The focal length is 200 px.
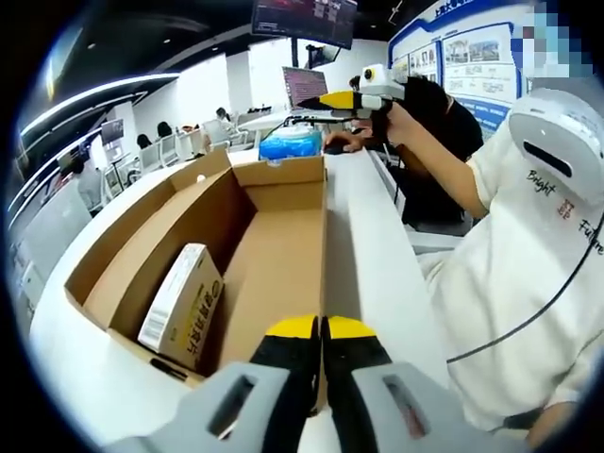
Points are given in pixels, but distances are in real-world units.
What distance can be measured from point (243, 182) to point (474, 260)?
36.1 cm

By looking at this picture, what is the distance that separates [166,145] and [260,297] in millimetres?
3475

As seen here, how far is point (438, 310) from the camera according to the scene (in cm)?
21.0

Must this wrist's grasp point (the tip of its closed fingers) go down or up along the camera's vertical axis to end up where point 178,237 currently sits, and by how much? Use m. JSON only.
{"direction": "up", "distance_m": 0.042}

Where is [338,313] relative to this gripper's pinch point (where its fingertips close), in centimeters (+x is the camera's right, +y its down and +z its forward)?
(2.5, 3.4, 6.1)

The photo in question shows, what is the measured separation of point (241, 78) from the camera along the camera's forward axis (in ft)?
10.88

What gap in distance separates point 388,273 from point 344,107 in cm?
24.6

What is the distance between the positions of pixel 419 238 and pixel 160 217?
1.585 feet

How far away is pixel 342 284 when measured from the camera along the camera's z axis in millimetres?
214

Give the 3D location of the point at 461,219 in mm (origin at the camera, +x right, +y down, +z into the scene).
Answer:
(694, -48, 758)

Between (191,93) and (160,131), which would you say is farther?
(191,93)

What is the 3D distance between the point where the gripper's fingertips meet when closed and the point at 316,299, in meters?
0.08

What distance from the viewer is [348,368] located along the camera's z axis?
0.194 ft

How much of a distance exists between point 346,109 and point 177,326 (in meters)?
0.34

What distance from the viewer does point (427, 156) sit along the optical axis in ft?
1.07

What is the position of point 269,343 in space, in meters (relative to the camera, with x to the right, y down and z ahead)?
(-0.020, 0.049, 0.074)

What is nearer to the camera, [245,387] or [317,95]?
[245,387]

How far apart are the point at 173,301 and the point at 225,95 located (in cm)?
508.4

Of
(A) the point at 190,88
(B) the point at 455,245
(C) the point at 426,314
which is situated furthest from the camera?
(A) the point at 190,88

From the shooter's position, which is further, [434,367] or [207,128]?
[207,128]

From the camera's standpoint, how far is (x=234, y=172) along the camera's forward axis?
0.29 meters

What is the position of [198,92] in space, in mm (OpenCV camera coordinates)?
(-2833, -3304, 3329)

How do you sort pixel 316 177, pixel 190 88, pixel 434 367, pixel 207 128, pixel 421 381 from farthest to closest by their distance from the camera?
pixel 190 88 > pixel 207 128 > pixel 316 177 > pixel 434 367 > pixel 421 381

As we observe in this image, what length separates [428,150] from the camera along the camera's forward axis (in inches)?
12.50

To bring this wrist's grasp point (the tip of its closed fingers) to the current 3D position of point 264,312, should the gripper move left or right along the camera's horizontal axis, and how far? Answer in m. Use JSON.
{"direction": "left", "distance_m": 0.050}

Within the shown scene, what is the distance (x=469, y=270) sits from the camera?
19.3 centimetres

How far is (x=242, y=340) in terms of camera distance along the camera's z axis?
161 millimetres
